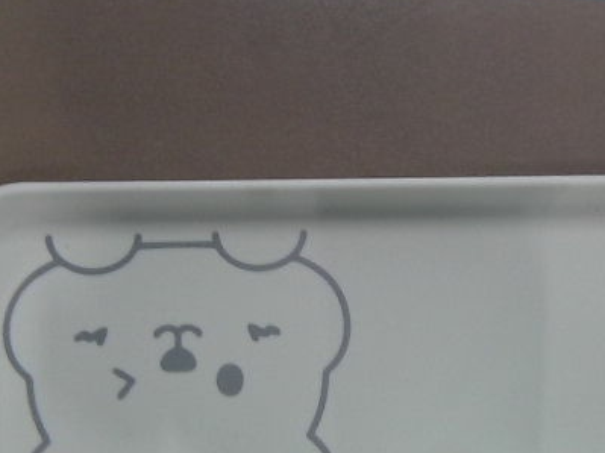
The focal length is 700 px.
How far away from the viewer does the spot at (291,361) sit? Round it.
21 cm
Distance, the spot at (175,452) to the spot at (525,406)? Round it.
11 cm
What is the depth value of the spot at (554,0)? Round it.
22 cm
